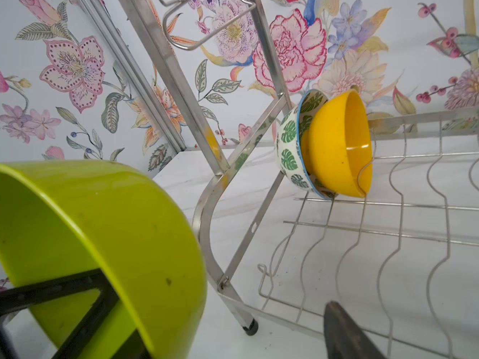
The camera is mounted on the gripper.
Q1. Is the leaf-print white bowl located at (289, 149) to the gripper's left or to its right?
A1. right

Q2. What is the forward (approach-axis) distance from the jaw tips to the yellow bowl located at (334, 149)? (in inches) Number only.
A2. 6.1

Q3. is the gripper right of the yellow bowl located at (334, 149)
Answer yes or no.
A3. no

